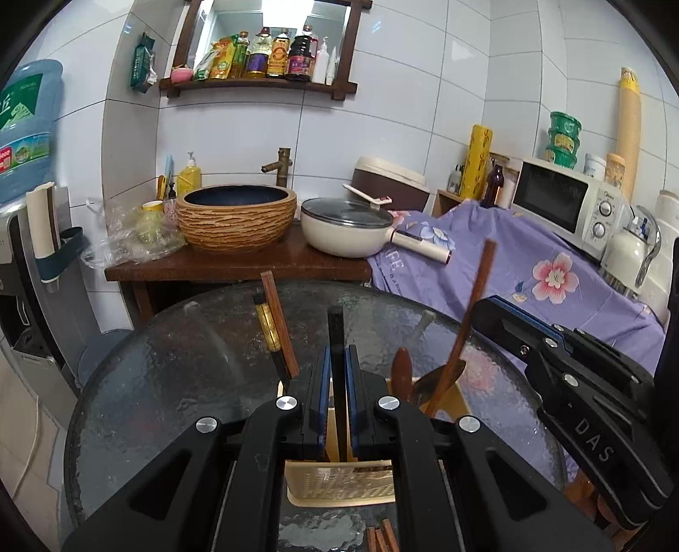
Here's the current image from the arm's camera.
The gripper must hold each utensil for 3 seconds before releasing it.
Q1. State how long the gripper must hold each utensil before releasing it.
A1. 3 seconds

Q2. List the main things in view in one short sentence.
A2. There is a round glass table, a basket of utensils, a lidded pan, a basin, a microwave, a purple floral cloth, a water bottle and a shelf of bottles.

Q3. Estimate the distance that separates the purple floral cloth located at (509,272) and the black chopstick located at (336,336).
A3. roughly 82.0 centimeters

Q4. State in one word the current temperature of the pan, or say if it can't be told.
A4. Unknown

Q5. Work out how far the black chopstick located at (336,336) is from the camera's viewpoint.
A5. 11.4 centimeters from the camera.

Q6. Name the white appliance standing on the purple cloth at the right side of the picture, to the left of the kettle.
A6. A microwave oven

